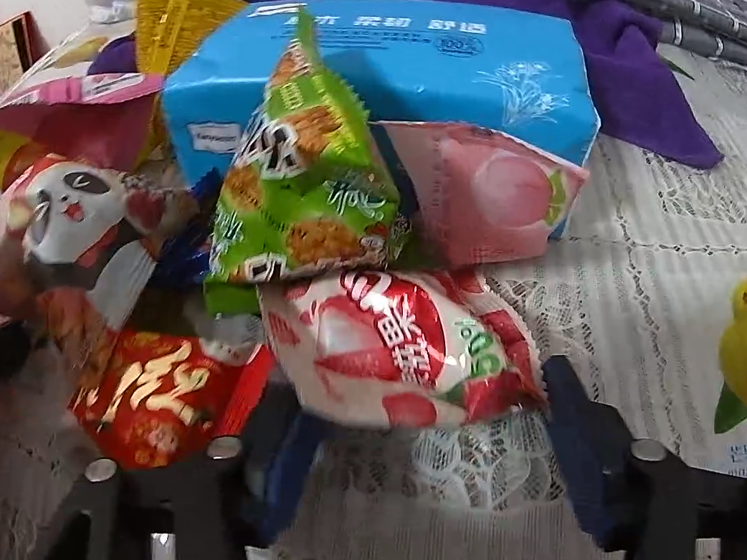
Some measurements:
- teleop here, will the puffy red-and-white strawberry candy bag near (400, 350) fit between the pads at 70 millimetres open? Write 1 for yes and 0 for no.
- 1
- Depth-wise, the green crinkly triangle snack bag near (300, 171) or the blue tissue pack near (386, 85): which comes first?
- The green crinkly triangle snack bag.
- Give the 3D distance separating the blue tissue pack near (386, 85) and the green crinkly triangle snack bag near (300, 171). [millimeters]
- 49 millimetres.
